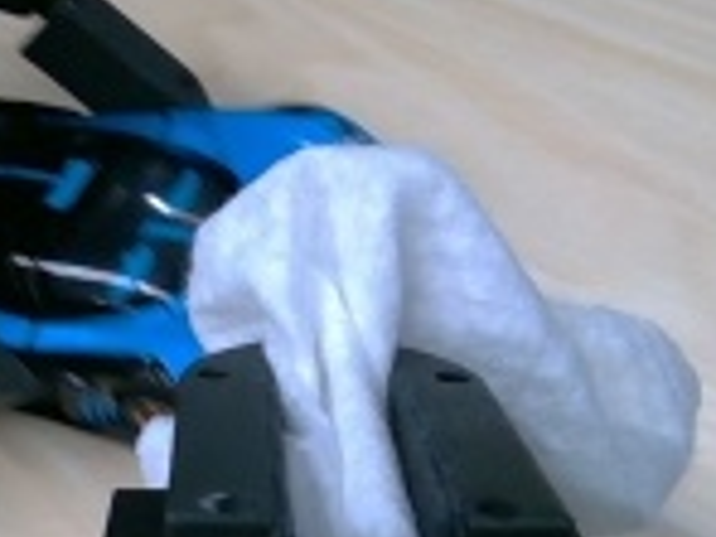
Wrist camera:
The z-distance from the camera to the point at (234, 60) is 10.6 inches.
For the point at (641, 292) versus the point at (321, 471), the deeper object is the point at (641, 292).
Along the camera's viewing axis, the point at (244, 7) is 11.1 inches out.
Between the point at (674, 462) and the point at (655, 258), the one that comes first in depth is the point at (674, 462).
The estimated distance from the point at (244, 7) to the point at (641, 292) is 5.5 inches.
